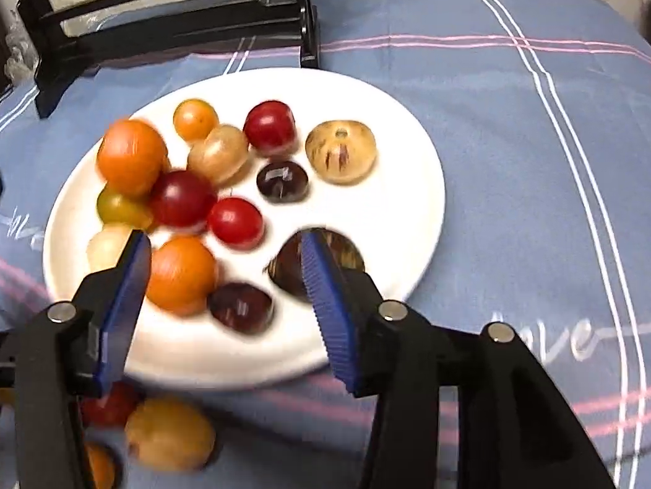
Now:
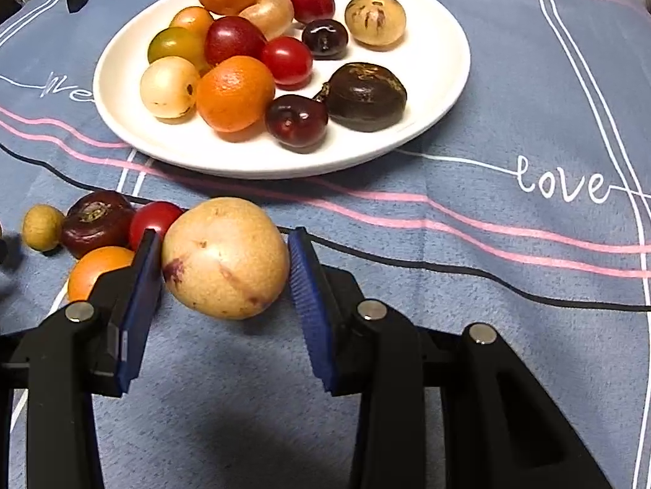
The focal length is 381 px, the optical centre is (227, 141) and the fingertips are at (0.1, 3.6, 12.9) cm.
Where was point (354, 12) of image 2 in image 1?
[314, 149]
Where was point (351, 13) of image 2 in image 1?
[310, 150]
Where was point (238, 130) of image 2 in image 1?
[184, 313]
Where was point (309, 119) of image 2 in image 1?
[250, 313]
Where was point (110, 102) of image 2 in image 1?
[60, 272]
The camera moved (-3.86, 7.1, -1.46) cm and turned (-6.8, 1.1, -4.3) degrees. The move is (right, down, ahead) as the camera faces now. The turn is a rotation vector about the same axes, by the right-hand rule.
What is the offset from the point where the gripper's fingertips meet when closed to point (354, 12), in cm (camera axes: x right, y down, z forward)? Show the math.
Match in image 1: (314, 149)
Lens distortion: too large to triangulate
Estimated depth ≈ 24.5 cm
Right of the camera ≈ 8.9 cm
Down from the camera ≈ -9.0 cm
Offset = (right, down, depth) − fingertips = (8.9, -9.0, 24.5) − (0.1, 3.6, 12.9) = (8.8, -12.6, 11.6) cm
Between the fingers? no
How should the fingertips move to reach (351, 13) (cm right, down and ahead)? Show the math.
Match in image 1: (310, 150)
Lens distortion: too large to triangulate
Estimated depth ≈ 24.8 cm
Right of the camera ≈ 8.7 cm
Down from the camera ≈ -9.0 cm
Offset = (right, down, depth) − fingertips = (8.7, -9.0, 24.8) − (0.1, 3.6, 12.9) = (8.6, -12.6, 11.9) cm
Between the fingers? no
